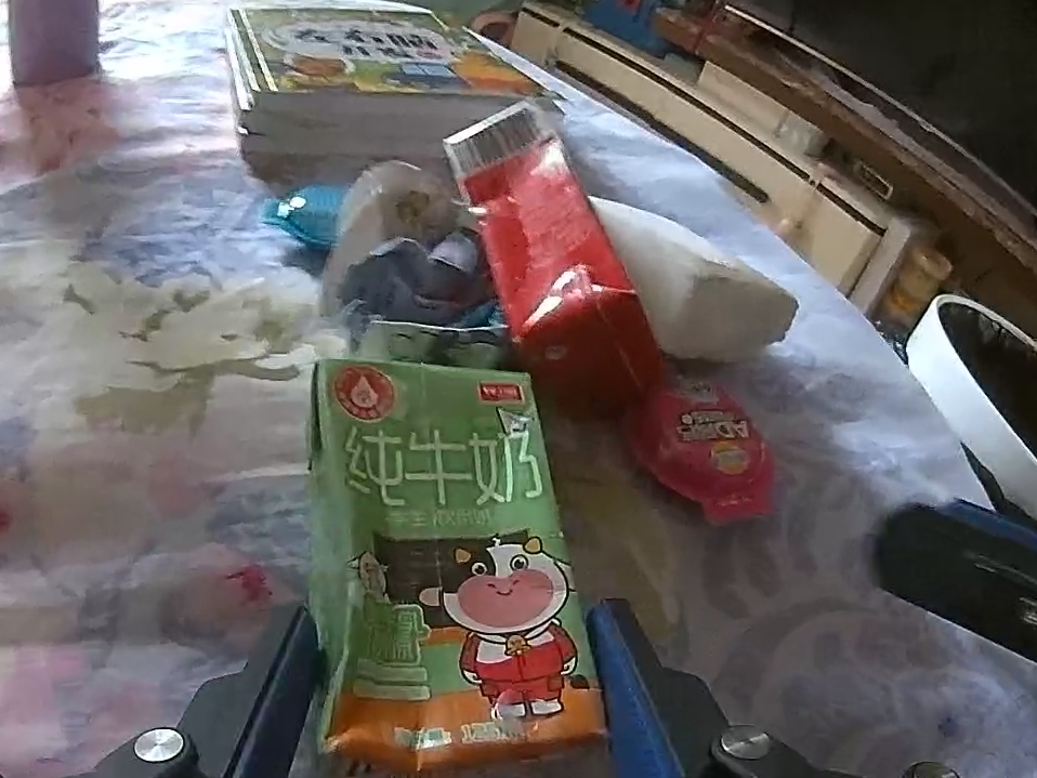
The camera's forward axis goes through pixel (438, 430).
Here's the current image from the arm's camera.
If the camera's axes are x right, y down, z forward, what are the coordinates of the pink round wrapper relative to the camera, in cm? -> (6.9, -0.1, 17.6)
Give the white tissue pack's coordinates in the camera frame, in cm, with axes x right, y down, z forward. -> (7.0, -4.8, 18.3)
